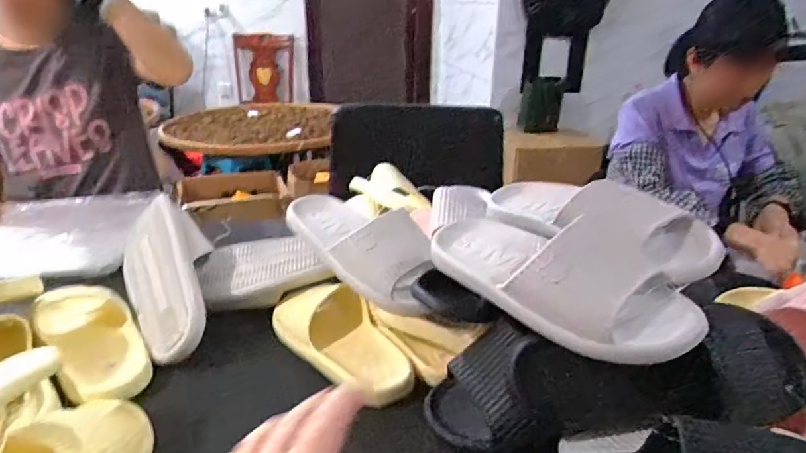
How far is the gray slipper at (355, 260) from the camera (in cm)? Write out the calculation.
Edges: (313, 194), (429, 314)
Physical size across the line of sight ~ 21.8 cm
Apparent size = sqrt((429 - 313)**2 + (314 - 194)**2) = 167 px
Focal length ~ 520 px
Distance = focal length * physical size / apparent size = 520 * 21.8 / 167 = 67.9 cm
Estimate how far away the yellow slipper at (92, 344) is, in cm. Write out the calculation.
Edges: (69, 285), (118, 399)
Physical size across the line of sight ~ 14.7 cm
Apparent size = sqrt((118 - 69)**2 + (399 - 285)**2) = 124 px
Distance = focal length * physical size / apparent size = 520 * 14.7 / 124 = 61.6 cm
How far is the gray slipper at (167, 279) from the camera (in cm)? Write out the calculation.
Edges: (169, 197), (155, 362)
Physical size across the line of sight ~ 22.7 cm
Apparent size = sqrt((169 - 155)**2 + (362 - 197)**2) = 166 px
Distance = focal length * physical size / apparent size = 520 * 22.7 / 166 = 71.1 cm
